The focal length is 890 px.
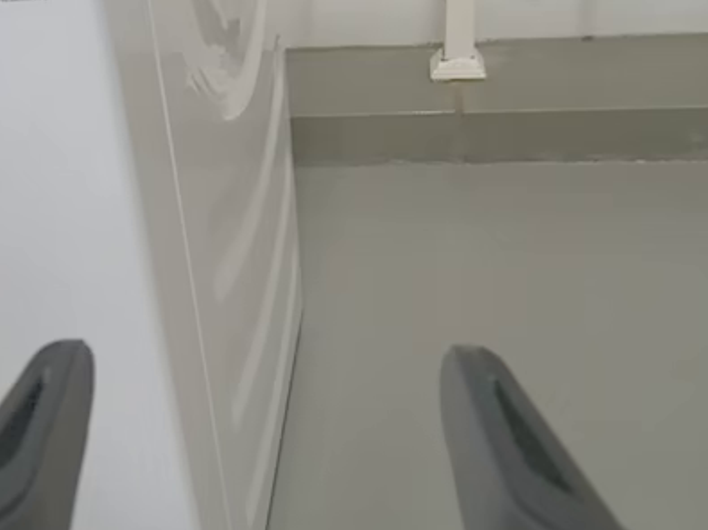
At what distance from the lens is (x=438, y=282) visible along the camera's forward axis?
2.982 ft

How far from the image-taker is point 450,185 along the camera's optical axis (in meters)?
1.07

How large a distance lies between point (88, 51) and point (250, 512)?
0.35 m

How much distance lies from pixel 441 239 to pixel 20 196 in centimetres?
68.8

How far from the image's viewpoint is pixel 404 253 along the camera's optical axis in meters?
0.95

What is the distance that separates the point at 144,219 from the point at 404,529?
0.40 metres

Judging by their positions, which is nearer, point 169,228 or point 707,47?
point 169,228

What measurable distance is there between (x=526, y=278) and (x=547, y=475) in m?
0.83

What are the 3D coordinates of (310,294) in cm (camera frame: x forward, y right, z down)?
(89.0, -4.6, 3.0)

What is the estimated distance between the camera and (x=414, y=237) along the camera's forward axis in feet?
3.23

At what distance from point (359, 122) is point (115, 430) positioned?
0.73m

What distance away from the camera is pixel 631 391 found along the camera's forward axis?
0.77 metres

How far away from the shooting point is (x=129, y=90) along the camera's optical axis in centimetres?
30.6

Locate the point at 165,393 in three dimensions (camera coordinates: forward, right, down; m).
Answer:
(0.374, -0.081, 0.055)

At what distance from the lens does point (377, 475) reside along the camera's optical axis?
0.69 m

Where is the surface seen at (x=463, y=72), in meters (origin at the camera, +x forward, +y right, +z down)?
(1.114, 0.131, -0.238)

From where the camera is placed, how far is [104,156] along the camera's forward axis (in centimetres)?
31.1

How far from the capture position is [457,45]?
1.10m

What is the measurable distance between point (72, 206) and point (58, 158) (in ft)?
0.07
